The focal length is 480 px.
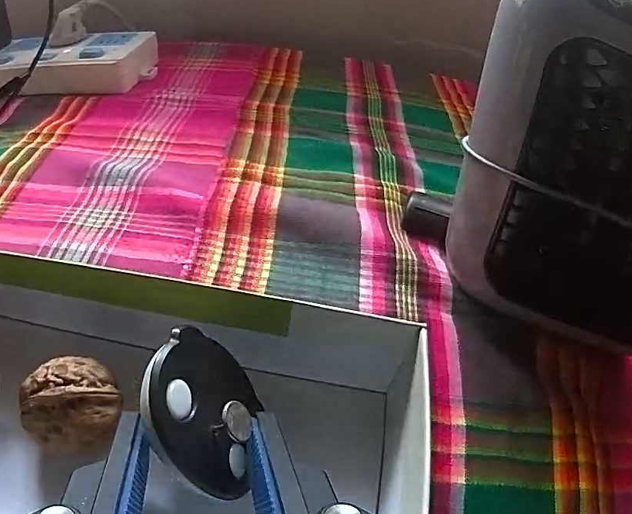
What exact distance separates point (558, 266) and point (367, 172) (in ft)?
0.406

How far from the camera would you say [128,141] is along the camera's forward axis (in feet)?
0.821

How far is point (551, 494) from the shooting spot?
133mm

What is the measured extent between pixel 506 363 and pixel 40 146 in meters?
0.260

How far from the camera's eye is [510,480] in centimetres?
13.6

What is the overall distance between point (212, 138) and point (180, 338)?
0.573ft

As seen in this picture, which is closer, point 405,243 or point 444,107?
point 405,243

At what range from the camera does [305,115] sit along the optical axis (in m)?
0.298

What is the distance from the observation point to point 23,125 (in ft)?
0.847

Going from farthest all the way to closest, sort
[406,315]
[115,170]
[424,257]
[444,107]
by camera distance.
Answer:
[444,107], [115,170], [424,257], [406,315]

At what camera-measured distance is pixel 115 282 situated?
129mm

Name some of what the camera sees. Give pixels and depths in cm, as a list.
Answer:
- loose walnut (70, 400): 10.7 cm

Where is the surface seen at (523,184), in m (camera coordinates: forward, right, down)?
(0.147, 0.070, -0.024)

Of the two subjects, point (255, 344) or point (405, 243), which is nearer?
point (255, 344)

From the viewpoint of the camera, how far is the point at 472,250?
6.75 inches

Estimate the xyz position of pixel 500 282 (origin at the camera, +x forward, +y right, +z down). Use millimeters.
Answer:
(169, 70, 8)

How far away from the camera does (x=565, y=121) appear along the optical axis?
5.13 inches

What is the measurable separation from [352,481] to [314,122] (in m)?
0.220
